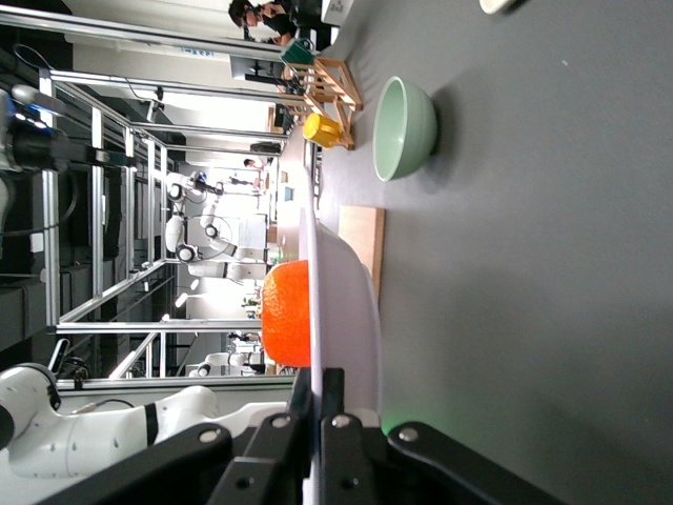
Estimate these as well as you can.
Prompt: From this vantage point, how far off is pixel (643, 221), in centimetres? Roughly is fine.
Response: 24 centimetres

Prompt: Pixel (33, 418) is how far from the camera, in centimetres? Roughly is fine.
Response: 71 centimetres

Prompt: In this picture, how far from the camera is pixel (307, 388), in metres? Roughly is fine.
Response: 0.14 metres

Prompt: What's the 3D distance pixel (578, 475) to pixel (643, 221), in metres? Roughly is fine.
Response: 0.18 metres

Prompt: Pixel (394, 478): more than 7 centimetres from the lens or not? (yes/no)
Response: Yes

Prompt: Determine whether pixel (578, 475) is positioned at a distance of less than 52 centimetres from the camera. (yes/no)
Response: Yes

